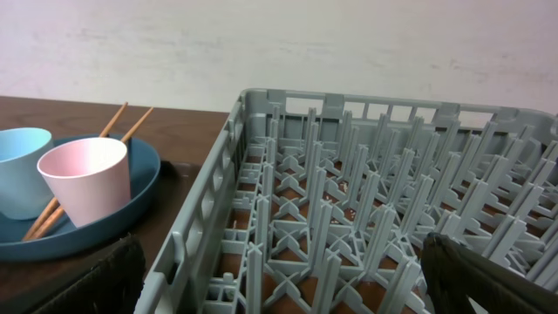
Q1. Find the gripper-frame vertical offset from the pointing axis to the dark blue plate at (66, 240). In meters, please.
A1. 0.101 meters down

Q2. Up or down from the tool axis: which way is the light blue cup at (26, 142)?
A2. Down

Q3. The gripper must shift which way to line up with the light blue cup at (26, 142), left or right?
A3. Left

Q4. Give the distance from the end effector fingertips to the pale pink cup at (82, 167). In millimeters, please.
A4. 296 millimeters

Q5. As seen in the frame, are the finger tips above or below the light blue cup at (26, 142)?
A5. Below

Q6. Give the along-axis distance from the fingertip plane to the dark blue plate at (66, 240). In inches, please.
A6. 4.8 inches

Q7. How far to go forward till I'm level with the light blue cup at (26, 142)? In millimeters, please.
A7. 217 millimeters

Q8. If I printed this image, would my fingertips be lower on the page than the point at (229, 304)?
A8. No

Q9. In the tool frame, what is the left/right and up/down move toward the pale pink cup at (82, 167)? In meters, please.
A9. 0.211 meters left / 0.066 meters down

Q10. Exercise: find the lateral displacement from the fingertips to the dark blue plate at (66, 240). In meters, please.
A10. 0.187 meters left

